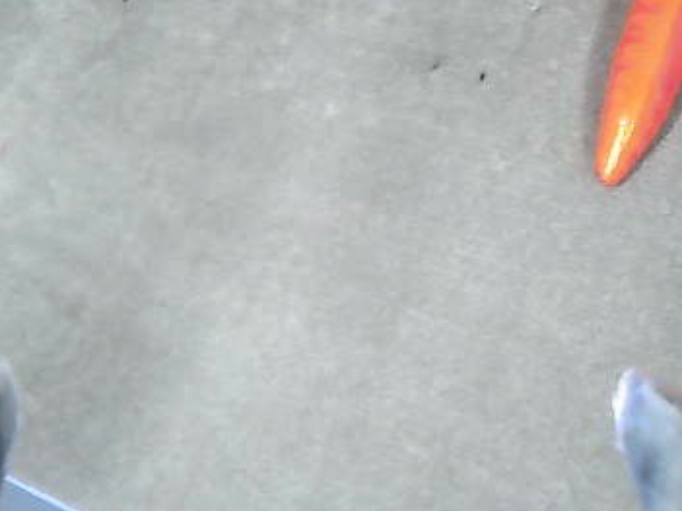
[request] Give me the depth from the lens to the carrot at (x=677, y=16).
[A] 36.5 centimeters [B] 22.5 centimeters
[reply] [A] 36.5 centimeters
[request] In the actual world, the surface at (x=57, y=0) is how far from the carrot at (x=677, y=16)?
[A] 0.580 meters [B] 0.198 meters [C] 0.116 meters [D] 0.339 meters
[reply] [D] 0.339 meters
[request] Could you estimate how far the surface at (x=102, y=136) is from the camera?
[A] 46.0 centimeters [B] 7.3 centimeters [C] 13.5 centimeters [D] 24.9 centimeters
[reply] [A] 46.0 centimeters
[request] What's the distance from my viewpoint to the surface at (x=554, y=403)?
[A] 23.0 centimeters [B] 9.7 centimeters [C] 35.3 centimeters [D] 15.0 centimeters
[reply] [C] 35.3 centimeters
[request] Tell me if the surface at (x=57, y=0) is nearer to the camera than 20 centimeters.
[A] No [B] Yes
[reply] [A] No
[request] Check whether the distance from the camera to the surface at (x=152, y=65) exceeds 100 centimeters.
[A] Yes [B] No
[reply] [B] No
